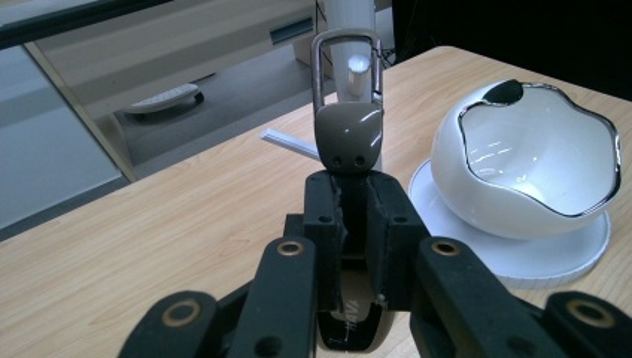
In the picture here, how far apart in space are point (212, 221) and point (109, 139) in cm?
126.1

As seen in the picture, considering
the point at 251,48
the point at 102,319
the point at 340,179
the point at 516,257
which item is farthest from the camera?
the point at 251,48

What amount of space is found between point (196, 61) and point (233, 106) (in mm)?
470

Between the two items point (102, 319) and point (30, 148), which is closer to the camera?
point (102, 319)

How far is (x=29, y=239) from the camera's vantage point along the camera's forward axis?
1.253ft

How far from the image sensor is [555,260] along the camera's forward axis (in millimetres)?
254

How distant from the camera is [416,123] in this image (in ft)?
1.418

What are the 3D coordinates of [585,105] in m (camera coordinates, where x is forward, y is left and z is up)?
(0.406, -0.340, 0.094)

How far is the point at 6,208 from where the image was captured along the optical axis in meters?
1.215

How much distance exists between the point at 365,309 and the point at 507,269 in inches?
7.56

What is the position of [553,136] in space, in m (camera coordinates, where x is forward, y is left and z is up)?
(0.284, -0.210, 0.038)

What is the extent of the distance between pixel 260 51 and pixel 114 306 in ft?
4.452

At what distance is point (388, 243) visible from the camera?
8.0cm

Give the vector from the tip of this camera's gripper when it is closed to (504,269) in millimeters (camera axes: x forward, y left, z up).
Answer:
(141, -140, -64)

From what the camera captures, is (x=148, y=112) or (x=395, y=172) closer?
(x=395, y=172)

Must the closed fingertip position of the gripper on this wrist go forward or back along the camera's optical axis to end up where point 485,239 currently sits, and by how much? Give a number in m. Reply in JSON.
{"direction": "forward", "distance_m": 0.163}

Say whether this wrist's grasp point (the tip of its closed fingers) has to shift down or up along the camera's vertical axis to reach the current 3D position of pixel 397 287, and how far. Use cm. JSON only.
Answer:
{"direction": "down", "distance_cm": 2.0}

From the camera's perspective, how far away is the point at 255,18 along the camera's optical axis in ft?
4.501

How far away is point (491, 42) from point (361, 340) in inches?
44.34

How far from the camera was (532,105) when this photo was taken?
281 millimetres

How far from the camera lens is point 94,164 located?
1298mm

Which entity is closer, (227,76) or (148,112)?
(148,112)

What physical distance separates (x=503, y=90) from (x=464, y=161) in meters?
0.070

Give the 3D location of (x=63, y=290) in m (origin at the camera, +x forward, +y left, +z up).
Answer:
(0.321, 0.253, -0.111)

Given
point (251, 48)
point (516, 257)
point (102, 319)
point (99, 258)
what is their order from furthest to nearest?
point (251, 48), point (99, 258), point (102, 319), point (516, 257)

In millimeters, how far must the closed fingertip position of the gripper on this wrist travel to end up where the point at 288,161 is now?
305

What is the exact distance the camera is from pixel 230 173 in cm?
41.3
